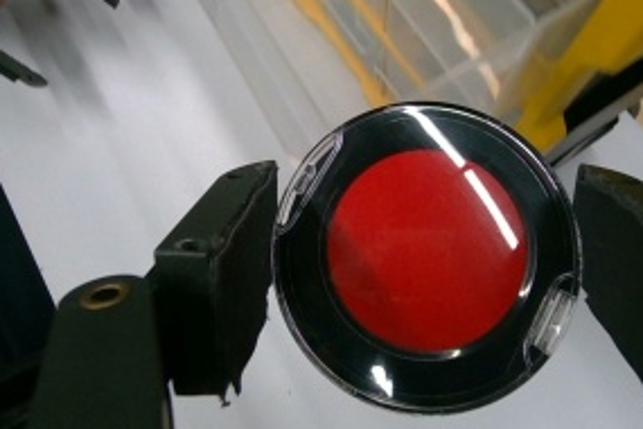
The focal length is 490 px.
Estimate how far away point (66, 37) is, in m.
0.478
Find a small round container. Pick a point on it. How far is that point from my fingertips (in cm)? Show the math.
Where the fingertips would meet: at (414, 186), depth ≈ 11.2 cm
Small round container: at (427, 238), depth ≈ 8.2 cm
Ahead = object depth − fingertip depth = 8.2 − 11.2 = -3.0 cm
Right of the fingertips ≈ 0.0 cm
Down from the fingertips ≈ 0.7 cm
Total distance = √(ahead² + right² + down²) = √((-3.0)² + 0.0² + 0.7²) = 3.1 cm
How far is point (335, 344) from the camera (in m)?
0.079
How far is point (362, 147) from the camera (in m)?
0.086
